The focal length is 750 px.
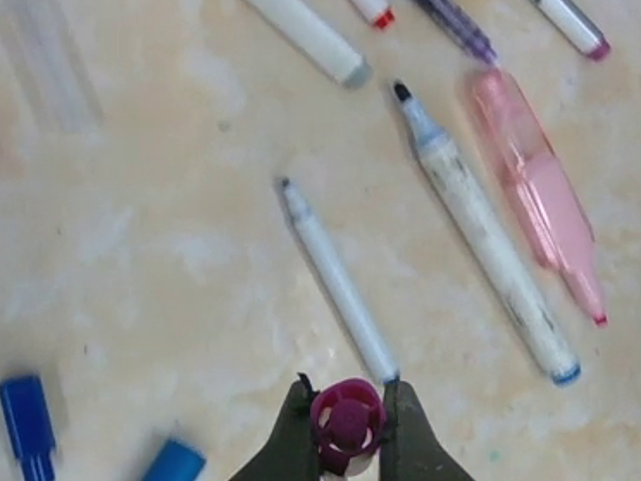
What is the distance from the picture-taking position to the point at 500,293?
0.968 ft

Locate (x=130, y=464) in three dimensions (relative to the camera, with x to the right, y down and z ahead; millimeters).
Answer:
(-62, 73, 242)

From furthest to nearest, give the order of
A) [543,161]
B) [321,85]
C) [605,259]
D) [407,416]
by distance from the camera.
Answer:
[605,259] → [543,161] → [321,85] → [407,416]

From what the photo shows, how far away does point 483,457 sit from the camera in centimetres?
29.5

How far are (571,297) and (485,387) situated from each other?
57 mm

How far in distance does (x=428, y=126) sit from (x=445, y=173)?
1.8 centimetres

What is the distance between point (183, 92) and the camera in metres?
0.252

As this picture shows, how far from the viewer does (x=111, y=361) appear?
0.789ft

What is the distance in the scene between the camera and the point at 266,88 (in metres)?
0.263

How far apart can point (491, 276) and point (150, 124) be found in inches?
5.48

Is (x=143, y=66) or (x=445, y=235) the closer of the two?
(x=143, y=66)

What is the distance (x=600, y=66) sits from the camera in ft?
1.056

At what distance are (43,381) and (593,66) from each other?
252 millimetres

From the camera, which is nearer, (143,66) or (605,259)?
(143,66)

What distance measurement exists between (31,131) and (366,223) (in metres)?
0.116

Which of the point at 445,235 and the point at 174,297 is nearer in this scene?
the point at 174,297

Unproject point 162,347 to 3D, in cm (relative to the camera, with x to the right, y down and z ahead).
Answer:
(-5.2, 3.6, 24.7)

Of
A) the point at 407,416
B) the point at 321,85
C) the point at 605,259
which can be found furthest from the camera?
the point at 605,259

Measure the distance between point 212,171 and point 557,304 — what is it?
15.6 centimetres

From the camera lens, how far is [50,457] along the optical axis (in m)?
0.225

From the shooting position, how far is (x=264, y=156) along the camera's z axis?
0.262 m

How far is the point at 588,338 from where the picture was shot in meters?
0.317

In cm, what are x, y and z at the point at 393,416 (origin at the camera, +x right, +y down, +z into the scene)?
(1.2, 2.8, 11.8)
